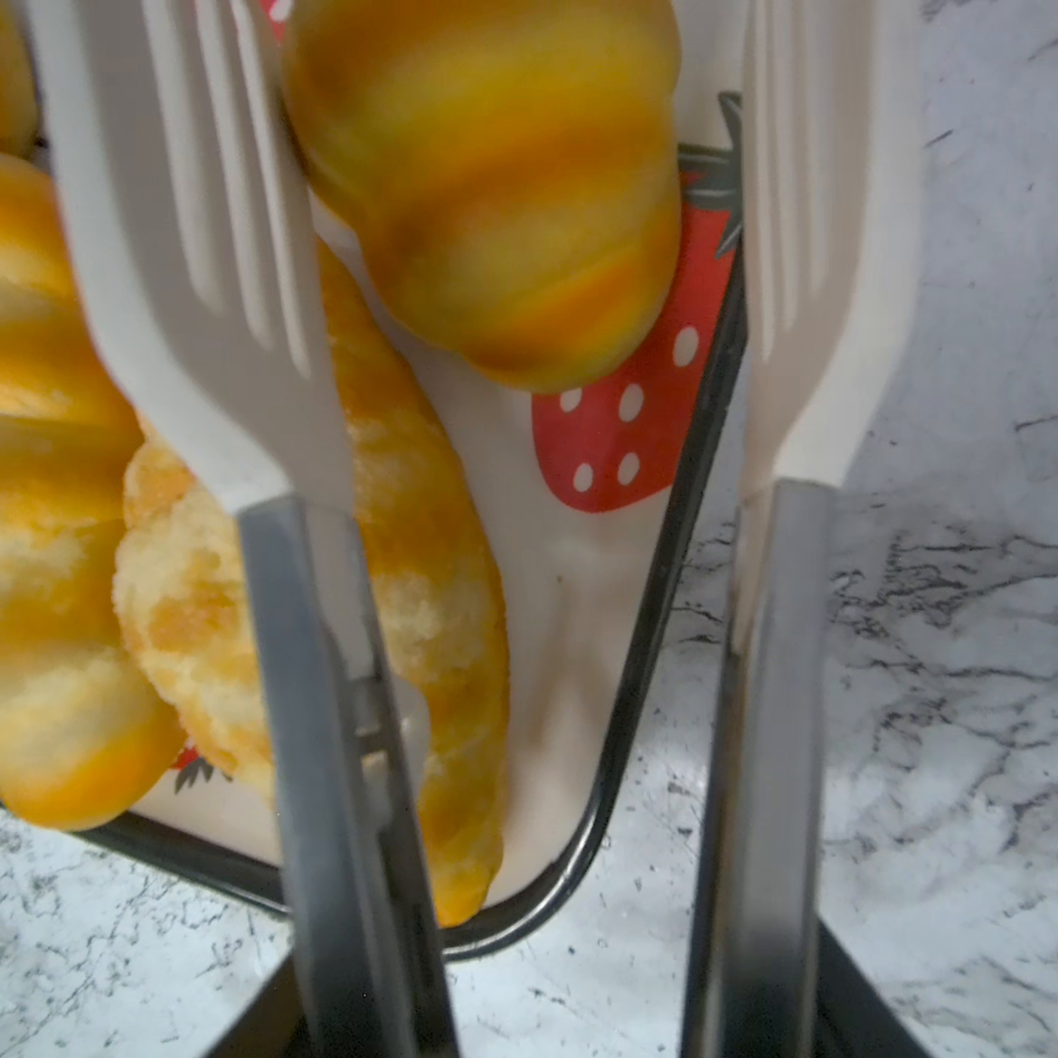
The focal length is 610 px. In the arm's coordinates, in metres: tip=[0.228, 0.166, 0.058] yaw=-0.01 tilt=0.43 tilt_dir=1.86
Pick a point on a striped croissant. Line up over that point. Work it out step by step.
Striped croissant: pixel (493, 187)
Going straight down, the gripper lands at: (586, 777)
Gap right in the image: about -0.010 m
Gap up in the image: about 0.096 m
Image right, in the arm's axes = (cos(yaw), sin(yaw)) = (cos(-0.01), sin(-0.01)) = (1.000, -0.010)
Image up, in the arm's axes = (-sin(yaw), cos(yaw)) = (0.010, 1.000)
Move = gap right * image right + gap up * image up = -0.010 * (1.000, -0.010) + 0.096 * (0.010, 1.000) = (-0.009, 0.096) m
New position = tip + move = (0.228, 0.166) + (-0.009, 0.096) = (0.219, 0.262) m
Distance to move = sqrt((-0.009)^2 + 0.096^2) = 0.096 m
Lined up before moving (within 0.02 m)? 0.096 >= 0.02, so no
